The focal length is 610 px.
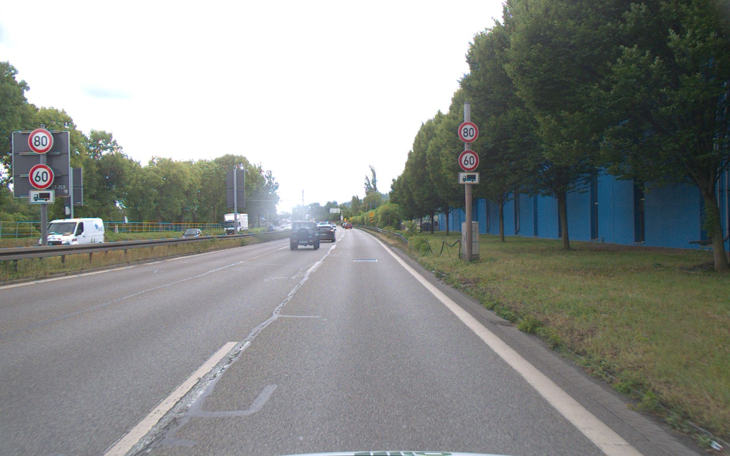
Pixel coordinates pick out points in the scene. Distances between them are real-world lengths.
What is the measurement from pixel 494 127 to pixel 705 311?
1919 cm

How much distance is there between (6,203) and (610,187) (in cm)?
4898

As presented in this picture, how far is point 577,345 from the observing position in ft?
25.8

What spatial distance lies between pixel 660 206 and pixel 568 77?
17.3 meters

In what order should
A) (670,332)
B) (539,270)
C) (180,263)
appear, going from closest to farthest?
(670,332) → (539,270) → (180,263)

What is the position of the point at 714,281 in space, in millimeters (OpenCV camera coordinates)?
(7410, 1185, 13254)

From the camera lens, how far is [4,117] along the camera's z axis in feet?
142

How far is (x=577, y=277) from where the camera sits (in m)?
15.3

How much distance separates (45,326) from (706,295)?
36.2ft

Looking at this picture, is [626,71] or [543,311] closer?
[543,311]

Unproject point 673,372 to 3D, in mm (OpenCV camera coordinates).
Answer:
(2983, 1390, 6050)

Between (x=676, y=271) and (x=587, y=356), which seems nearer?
(x=587, y=356)

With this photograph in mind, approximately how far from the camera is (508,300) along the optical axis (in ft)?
38.9

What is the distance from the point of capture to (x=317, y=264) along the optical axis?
24.4 m

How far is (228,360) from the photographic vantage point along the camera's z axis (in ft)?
23.1

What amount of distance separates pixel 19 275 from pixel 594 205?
110 feet

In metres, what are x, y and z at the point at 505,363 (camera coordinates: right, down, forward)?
(1.54, 1.51, 6.99)

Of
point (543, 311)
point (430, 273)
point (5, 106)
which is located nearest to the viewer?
point (543, 311)

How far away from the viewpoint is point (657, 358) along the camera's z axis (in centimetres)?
664

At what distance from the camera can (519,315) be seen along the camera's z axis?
33.7ft

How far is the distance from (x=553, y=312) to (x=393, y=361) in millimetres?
4203

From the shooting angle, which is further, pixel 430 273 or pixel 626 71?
pixel 430 273

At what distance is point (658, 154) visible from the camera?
57.4 ft
